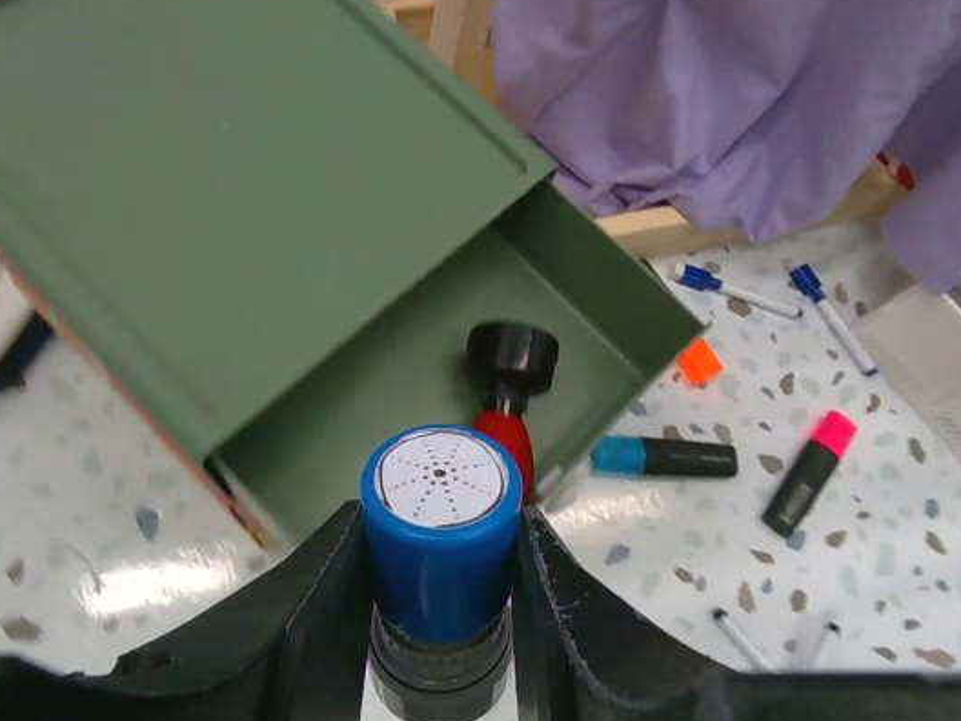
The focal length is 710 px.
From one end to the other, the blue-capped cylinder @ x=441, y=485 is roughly 40 millimetres.
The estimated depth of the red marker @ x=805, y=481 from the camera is 503 millimetres.
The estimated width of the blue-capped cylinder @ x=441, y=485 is 25 millimetres.
